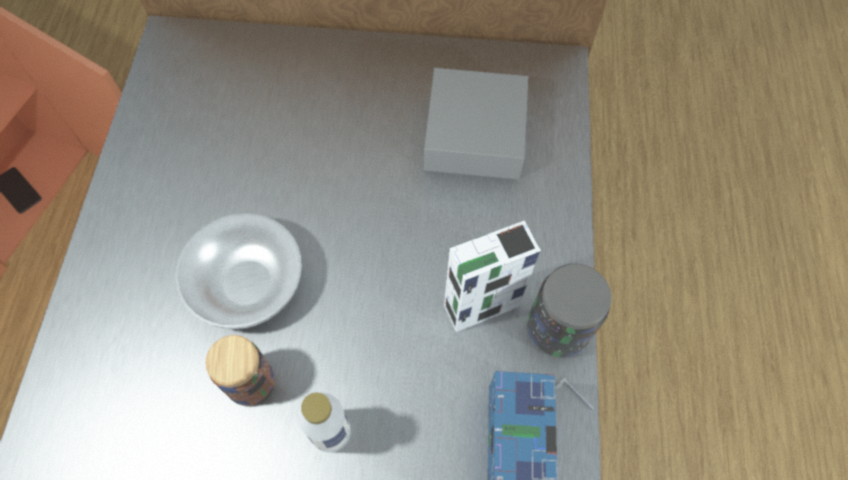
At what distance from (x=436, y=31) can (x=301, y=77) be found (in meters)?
0.230

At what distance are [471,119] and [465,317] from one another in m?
0.286

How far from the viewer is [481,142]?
3.023 feet

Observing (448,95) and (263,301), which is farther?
(448,95)

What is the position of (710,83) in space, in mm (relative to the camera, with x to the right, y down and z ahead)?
(882, -482, 2089)

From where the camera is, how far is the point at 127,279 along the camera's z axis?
88.6cm

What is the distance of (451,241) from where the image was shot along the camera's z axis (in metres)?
0.916

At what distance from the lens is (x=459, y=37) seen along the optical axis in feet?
3.591

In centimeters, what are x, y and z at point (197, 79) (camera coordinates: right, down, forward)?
(-34.5, -24.4, 103.2)

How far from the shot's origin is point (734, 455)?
1600 mm

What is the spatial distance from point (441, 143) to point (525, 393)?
1.167 ft

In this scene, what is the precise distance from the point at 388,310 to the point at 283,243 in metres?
0.162

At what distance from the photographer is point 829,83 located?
2.094m

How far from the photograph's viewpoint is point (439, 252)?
909 mm

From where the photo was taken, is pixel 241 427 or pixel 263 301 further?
pixel 263 301

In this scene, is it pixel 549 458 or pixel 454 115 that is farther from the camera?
pixel 454 115

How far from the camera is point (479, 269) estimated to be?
71.0 cm
